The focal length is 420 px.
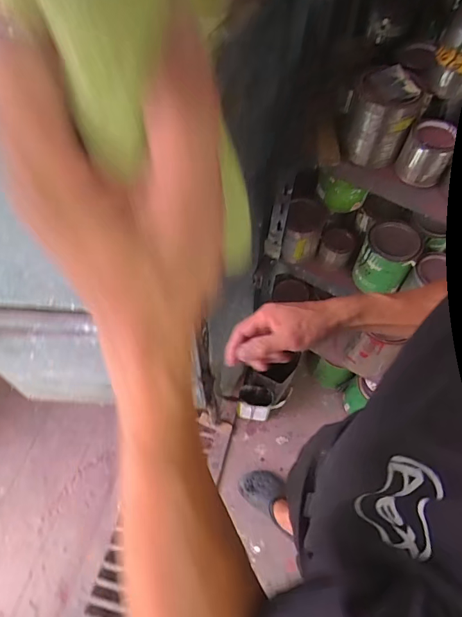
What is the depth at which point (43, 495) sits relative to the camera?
141.0 cm

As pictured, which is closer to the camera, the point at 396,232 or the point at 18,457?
the point at 396,232

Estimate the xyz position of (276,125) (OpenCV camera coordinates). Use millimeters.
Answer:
(80, -319, 733)

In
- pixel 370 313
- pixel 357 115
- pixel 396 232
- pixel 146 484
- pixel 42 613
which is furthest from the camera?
pixel 42 613

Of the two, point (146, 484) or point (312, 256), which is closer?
point (146, 484)

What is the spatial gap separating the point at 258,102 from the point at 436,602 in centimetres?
67.5

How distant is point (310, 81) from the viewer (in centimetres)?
70.9

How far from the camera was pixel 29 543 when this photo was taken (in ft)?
4.377

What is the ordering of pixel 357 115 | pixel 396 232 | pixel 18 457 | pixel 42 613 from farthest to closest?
pixel 18 457
pixel 42 613
pixel 396 232
pixel 357 115

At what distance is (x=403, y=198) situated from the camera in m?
0.706

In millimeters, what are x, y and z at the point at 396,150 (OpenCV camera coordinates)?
(265, -252, 674)

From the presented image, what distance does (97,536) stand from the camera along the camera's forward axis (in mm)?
1350

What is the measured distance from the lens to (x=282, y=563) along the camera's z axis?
4.266 feet

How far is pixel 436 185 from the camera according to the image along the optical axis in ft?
2.250

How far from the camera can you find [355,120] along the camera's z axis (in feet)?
2.165

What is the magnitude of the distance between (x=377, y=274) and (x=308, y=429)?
2.698 feet

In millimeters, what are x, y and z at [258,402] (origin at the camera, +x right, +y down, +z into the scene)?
(89, 304, 1367)

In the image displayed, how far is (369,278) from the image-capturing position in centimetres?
91.0

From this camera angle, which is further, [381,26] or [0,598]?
[0,598]

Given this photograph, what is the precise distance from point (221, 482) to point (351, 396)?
53.2cm

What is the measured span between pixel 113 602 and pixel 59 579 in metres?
0.177

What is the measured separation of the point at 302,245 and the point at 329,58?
0.357 meters

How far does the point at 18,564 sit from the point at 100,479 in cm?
32.5
